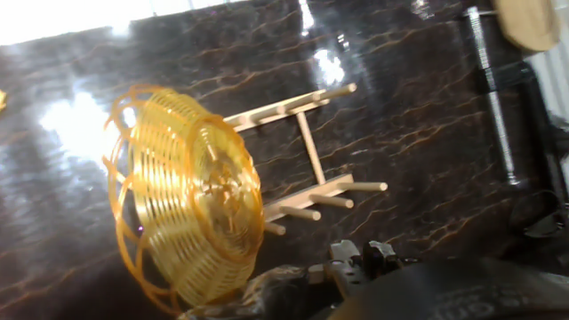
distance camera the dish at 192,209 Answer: 29.5 centimeters
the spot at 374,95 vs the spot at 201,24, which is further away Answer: The spot at 374,95
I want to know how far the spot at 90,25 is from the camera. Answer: 43.0 centimeters
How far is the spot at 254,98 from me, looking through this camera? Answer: 49.7 centimeters
